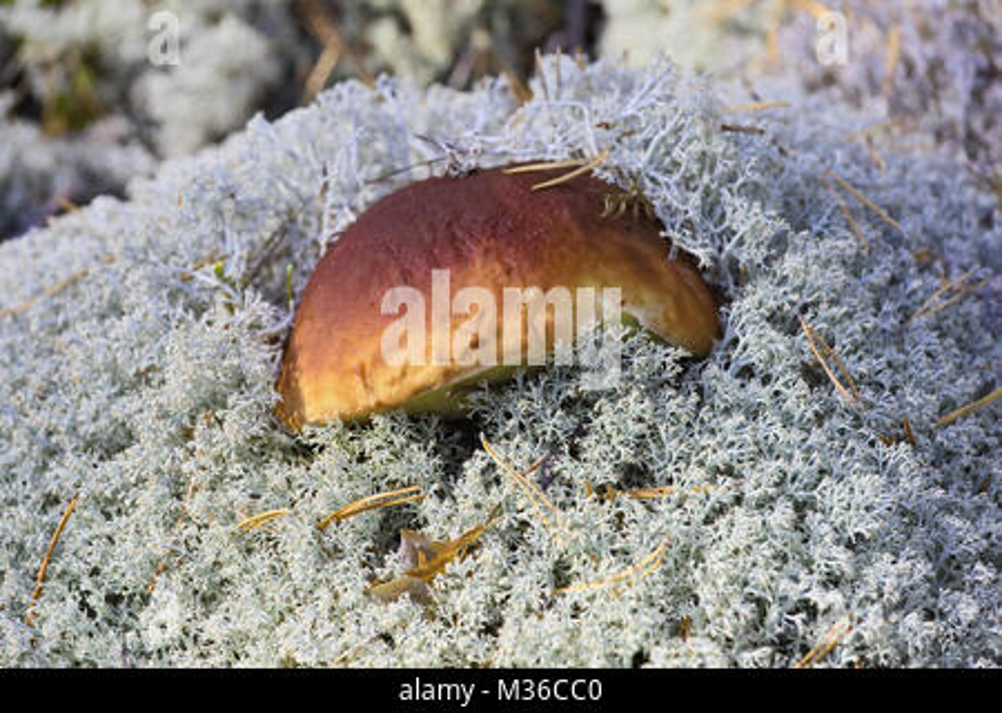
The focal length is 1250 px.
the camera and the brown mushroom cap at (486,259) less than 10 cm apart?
No
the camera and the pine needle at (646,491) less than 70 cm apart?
Yes
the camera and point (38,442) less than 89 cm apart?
Yes
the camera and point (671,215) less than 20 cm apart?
No
